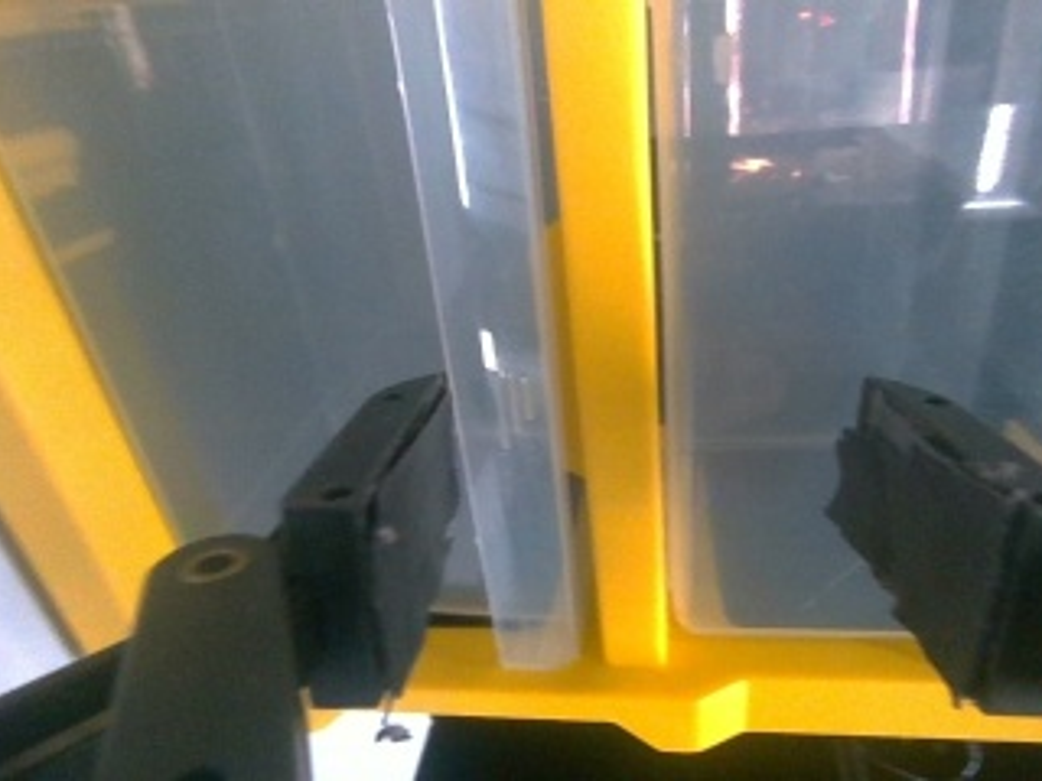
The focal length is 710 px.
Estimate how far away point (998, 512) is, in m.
0.07
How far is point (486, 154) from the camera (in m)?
0.09
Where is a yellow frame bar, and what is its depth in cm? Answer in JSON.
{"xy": [600, 327], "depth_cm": 9.9}
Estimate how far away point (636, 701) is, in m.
0.13
